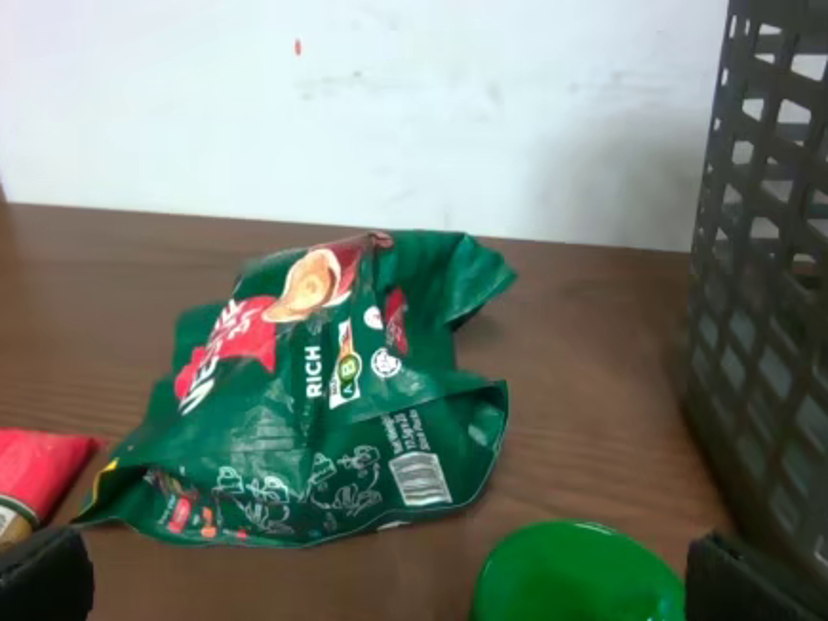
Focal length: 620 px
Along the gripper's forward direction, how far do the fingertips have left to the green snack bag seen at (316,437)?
~6.1 in
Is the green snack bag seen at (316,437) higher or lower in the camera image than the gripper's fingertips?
higher
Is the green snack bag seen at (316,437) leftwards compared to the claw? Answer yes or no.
yes
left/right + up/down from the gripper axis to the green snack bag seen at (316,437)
1.2 in left, then 3.3 in down
